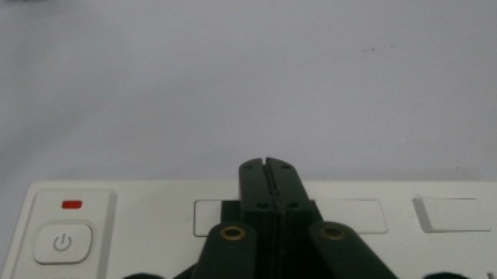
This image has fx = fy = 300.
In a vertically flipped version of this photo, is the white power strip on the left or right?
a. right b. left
b
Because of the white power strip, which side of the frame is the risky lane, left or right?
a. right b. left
b
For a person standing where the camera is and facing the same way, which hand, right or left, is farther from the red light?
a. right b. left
a
